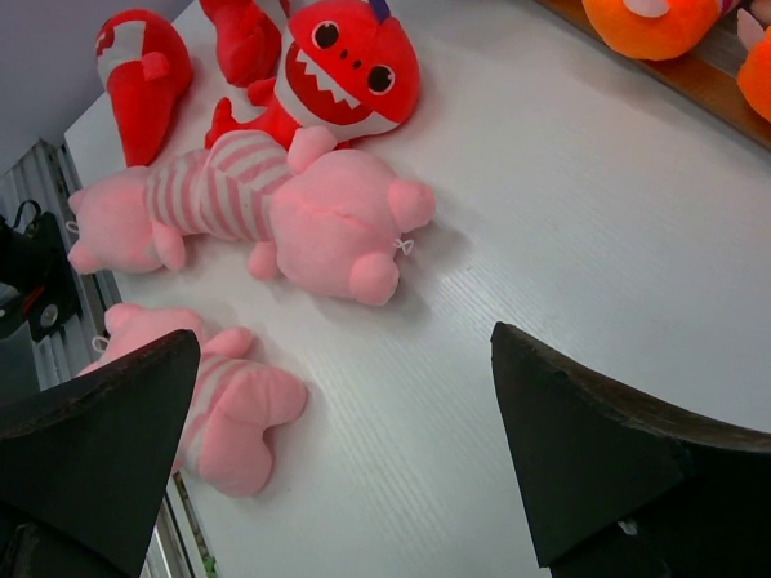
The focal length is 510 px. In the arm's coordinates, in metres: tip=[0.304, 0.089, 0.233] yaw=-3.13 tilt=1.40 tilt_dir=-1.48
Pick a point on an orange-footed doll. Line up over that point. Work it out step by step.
Orange-footed doll: at (651, 7)
Where the gripper would land: (498, 453)
Error right in the picture ≈ 0.142 m
Error up in the picture ≈ 0.222 m
Picture right, in the arm's axes = (cos(yaw), sin(yaw)) = (cos(-3.13), sin(-3.13)) = (-1.000, -0.012)
Picture up, in the arm's axes = (-sin(yaw), cos(yaw)) = (0.012, -1.000)
Move = error right × picture right + error up × picture up = 0.142 × (-1.000, -0.012) + 0.222 × (0.012, -1.000) = (-0.139, -0.224) m
New position = tip + move = (0.304, 0.089) + (-0.139, -0.224) = (0.165, -0.135) m
Distance to move = √((-0.139)² + (-0.224)²) = 0.264 m
Lined up to begin with (within 0.02 m)? 0.264 ≥ 0.02, so no
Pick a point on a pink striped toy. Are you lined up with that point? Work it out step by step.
Pink striped toy: at (243, 398)
Where the gripper would land: (498, 453)
Error right in the picture ≈ -0.160 m
Error up in the picture ≈ 0.042 m
Picture right, in the arm's axes = (cos(yaw), sin(yaw)) = (cos(-3.13), sin(-3.13)) = (-1.000, -0.012)
Picture up, in the arm's axes = (-sin(yaw), cos(yaw)) = (0.012, -1.000)
Move = error right × picture right + error up × picture up = -0.160 × (-1.000, -0.012) + 0.042 × (0.012, -1.000) = (0.161, -0.040) m
New position = tip + move = (0.304, 0.089) + (0.161, -0.040) = (0.465, 0.049) m
Distance to move = √(0.161² + (-0.040)²) = 0.166 m
Lined up (within 0.02 m)? 0.166 ≥ 0.02, so no
